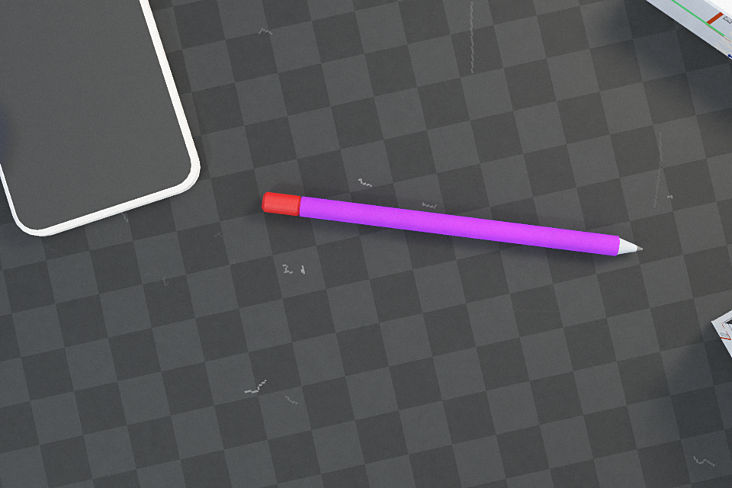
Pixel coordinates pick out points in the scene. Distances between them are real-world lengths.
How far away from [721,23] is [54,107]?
0.825 ft

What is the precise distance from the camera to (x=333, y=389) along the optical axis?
0.34m

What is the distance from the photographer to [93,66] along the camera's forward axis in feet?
1.08

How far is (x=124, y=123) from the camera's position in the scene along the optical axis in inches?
12.98

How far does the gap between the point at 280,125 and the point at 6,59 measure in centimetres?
10.7

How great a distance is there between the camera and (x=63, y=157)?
1.080 feet

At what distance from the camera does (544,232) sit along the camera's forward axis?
0.33 m

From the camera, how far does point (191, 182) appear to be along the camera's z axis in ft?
1.08

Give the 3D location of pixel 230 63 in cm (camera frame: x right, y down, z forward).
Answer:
(-5.3, -7.1, 33.9)

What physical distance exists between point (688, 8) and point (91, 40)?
226mm

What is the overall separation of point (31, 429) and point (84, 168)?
0.10 meters

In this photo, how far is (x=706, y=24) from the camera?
325mm

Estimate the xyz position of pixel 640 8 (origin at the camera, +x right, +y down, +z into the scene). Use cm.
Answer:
(10.7, -9.2, 33.9)

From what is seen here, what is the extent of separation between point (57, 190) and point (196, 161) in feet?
0.18

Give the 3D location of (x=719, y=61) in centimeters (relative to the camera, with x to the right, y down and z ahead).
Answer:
(13.8, -7.1, 33.8)

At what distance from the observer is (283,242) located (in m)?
0.34

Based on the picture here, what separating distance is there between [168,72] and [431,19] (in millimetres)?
104

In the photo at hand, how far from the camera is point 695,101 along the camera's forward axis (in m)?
0.34
